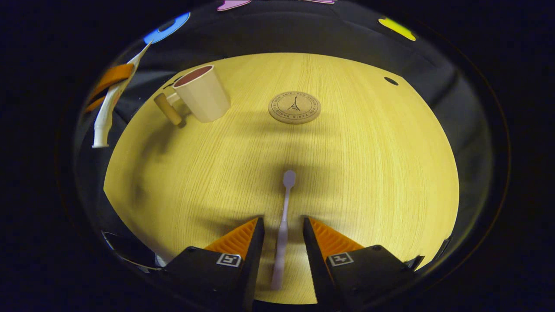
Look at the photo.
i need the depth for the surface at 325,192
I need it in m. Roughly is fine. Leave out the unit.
0.15
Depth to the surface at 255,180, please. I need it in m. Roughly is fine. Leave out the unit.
0.17
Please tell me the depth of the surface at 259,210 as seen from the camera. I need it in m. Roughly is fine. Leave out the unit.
0.15
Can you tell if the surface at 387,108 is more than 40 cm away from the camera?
No.
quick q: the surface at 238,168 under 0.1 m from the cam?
No.
